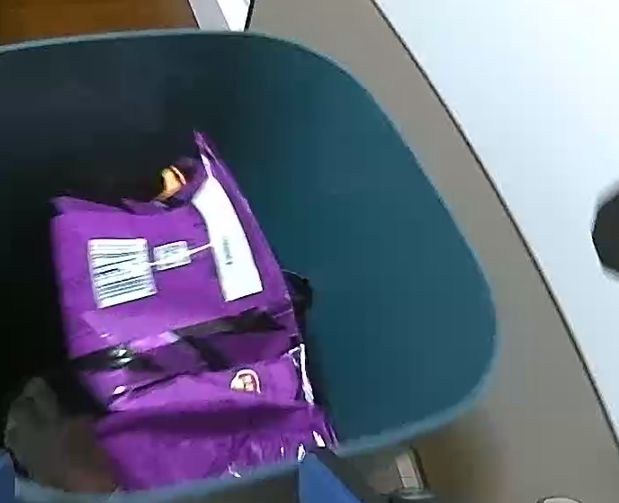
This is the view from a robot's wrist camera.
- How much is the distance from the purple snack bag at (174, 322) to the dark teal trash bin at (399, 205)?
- 126 mm
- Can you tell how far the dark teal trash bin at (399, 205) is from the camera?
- 324 mm
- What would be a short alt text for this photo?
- Purple packaging inside a dark teal bin
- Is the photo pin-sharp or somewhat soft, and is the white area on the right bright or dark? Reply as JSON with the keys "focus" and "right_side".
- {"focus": "somewhat soft", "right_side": "bright"}
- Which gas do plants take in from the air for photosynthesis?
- Carbon dioxide
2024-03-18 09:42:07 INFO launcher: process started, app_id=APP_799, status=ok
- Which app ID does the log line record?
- APP_799
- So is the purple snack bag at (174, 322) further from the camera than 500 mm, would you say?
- no
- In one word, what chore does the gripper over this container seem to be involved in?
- Cleanup
